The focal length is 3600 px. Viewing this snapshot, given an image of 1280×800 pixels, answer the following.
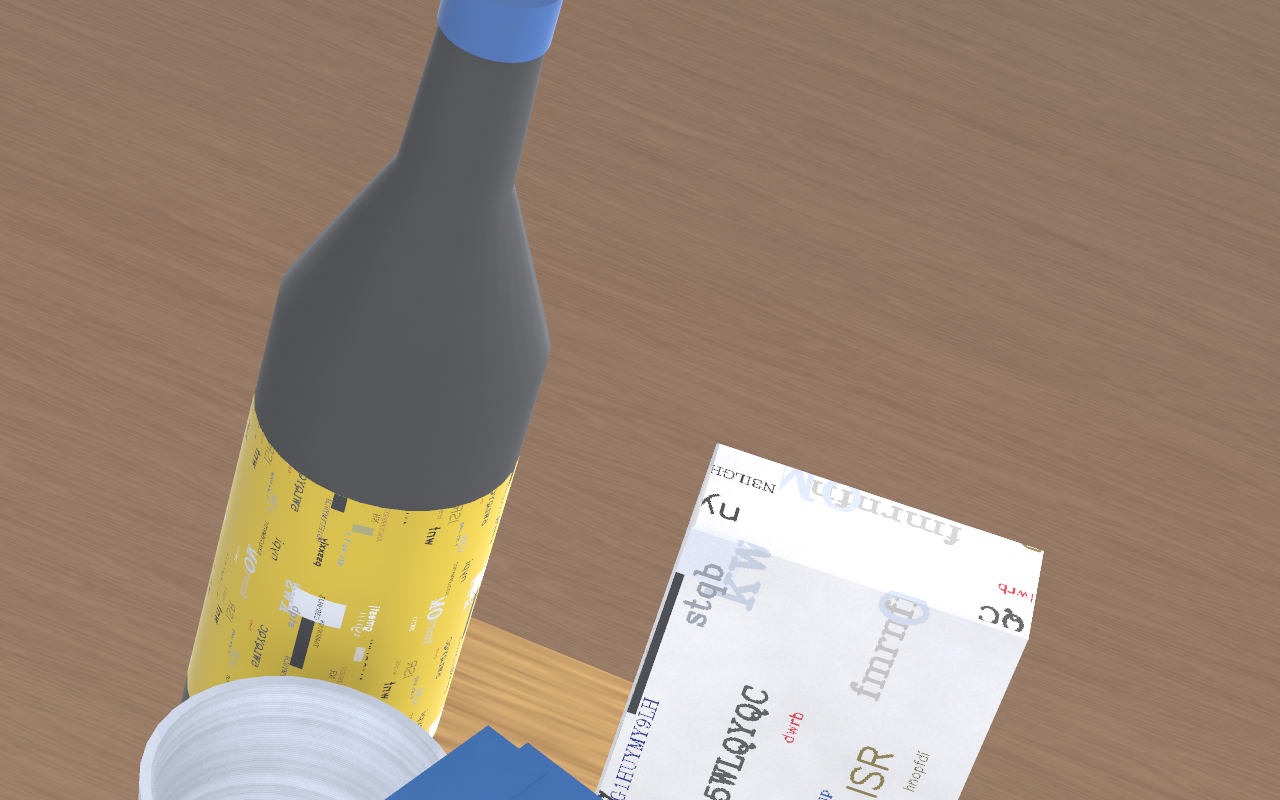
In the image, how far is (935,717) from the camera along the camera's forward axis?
38.20 inches

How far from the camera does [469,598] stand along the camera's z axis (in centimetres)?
102.5

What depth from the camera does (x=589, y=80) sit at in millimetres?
2924

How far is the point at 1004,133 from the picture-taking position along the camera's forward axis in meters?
3.019

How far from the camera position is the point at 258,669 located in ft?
3.355

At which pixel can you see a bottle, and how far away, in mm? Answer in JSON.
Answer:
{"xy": [393, 397], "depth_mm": 953}

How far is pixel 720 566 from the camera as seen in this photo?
954 millimetres

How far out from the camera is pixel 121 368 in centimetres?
250.5

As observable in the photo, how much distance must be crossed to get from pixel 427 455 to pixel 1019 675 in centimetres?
157.2

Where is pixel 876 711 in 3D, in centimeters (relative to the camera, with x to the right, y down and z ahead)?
(6.4, 8.4, 97.3)

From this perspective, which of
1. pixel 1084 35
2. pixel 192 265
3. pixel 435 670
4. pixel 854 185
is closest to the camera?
pixel 435 670

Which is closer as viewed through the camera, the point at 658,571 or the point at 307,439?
the point at 307,439

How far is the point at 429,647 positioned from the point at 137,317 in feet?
5.132

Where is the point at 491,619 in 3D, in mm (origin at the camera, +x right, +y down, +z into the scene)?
(-99, 147, 2404)

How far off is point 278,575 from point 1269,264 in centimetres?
206.8

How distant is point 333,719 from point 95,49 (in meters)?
1.852

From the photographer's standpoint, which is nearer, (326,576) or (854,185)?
(326,576)

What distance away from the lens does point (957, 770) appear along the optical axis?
0.980 metres
